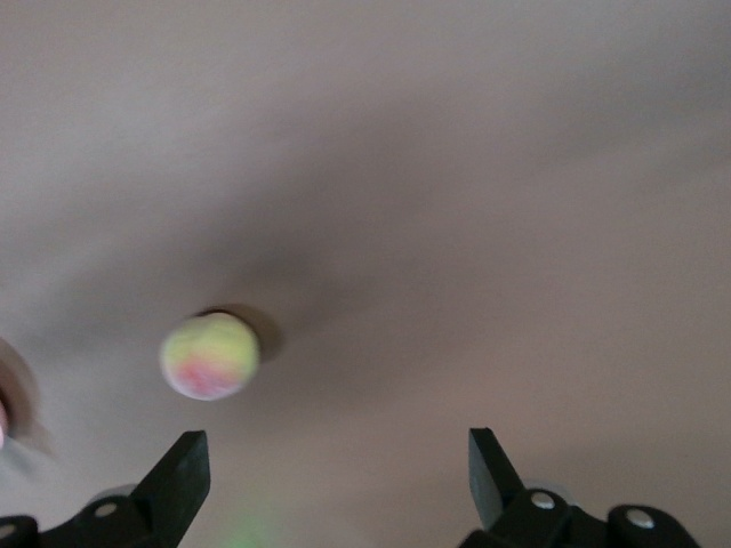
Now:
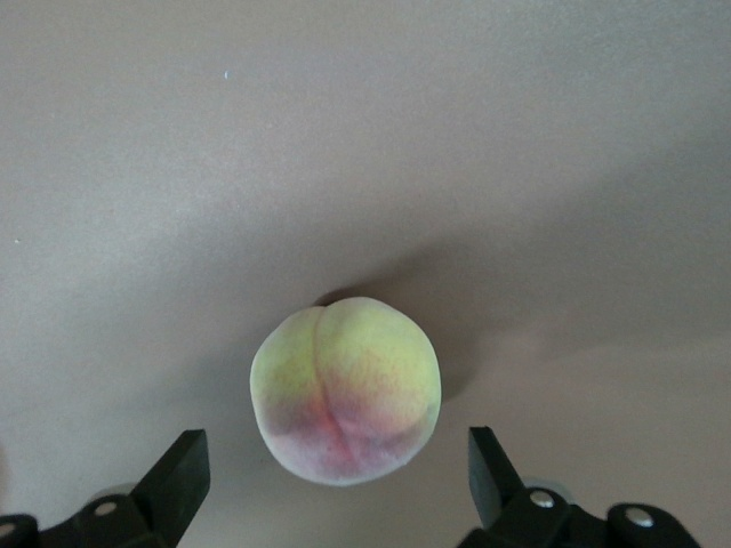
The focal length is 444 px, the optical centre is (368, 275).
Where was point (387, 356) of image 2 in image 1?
[216, 346]
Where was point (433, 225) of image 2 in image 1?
[247, 280]
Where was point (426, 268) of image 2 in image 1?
[247, 299]
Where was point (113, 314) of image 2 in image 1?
[92, 311]
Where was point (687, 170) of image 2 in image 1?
[356, 265]
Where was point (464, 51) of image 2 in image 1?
[249, 208]
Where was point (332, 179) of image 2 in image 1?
[197, 257]
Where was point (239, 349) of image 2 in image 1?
[161, 331]
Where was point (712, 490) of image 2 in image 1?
[398, 403]
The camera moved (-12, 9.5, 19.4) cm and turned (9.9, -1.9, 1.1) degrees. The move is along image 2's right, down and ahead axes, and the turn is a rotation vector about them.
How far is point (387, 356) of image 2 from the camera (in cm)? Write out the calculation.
Match in image 1: (216, 346)
Lens distortion: small
With the camera's turn undone = (216, 346) rotated by (-9.9, 1.9, -1.1) degrees = (228, 429)
Shift in x = 228 - 387 = -159 px
Pixels from centre = 228 - 368 = -140 px
Depth = (focal length × move right - pixels from centre × move ahead) / shift = (444 × (-12) - (-140) × 19.4) / (-159) = (-5328 - (-2716)) / (-159) = -2612 / (-159) = 16.4 cm
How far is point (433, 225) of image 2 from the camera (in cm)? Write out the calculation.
Match in image 1: (247, 280)
Lens distortion: small
With the camera's turn undone = (247, 280) rotated by (-9.9, 1.9, -1.1) degrees = (262, 360)
Shift in x = 262 - 433 = -171 px
Pixels from centre = 262 - 368 = -106 px
Depth = (focal length × move right - pixels from centre × move ahead) / shift = (444 × (-12) - (-106) × 19.4) / (-171) = (-5328 - (-2056.4)) / (-171) = -3271.6 / (-171) = 19.1 cm
